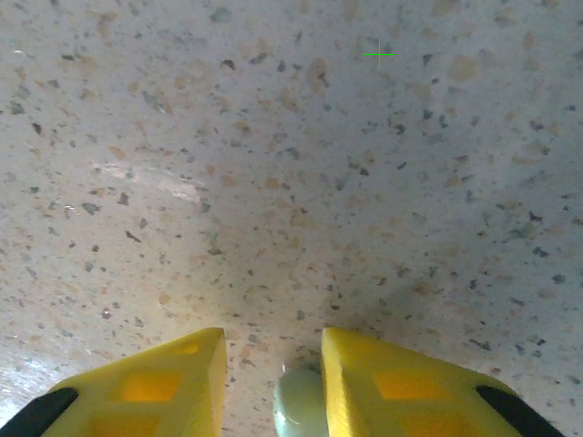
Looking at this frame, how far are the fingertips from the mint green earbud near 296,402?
1.4 centimeters
